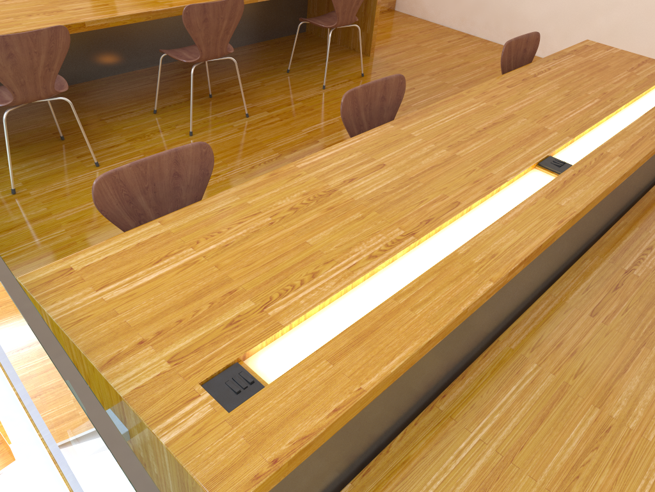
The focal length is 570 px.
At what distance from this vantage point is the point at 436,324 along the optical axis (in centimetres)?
128

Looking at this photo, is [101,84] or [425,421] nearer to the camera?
[425,421]

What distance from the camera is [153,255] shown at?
1.39 metres

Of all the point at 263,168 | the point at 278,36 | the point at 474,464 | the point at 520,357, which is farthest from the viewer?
the point at 278,36

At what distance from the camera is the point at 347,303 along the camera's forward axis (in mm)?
1343

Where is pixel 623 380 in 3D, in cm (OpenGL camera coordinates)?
(84, -38, -161)

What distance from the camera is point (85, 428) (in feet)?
2.93

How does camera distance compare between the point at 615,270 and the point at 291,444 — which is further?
the point at 615,270

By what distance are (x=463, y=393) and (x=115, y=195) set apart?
1084 mm

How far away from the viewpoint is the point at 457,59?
15.2 feet

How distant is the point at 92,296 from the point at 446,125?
143 cm

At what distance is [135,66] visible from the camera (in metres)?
3.86

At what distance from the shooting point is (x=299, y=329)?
1264 mm

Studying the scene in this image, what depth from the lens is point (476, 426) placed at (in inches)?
56.9

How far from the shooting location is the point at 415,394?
141 cm

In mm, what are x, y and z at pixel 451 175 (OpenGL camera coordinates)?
(402, 227, -1835)

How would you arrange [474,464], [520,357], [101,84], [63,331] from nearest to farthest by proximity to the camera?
[63,331] → [474,464] → [520,357] → [101,84]

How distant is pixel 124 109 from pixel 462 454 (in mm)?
2856

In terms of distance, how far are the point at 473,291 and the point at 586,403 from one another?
490 millimetres

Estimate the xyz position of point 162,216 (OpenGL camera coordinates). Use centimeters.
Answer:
(-49, 9, -169)

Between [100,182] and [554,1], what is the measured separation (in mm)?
4362

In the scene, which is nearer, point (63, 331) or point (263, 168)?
point (63, 331)

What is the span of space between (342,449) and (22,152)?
2.49 metres
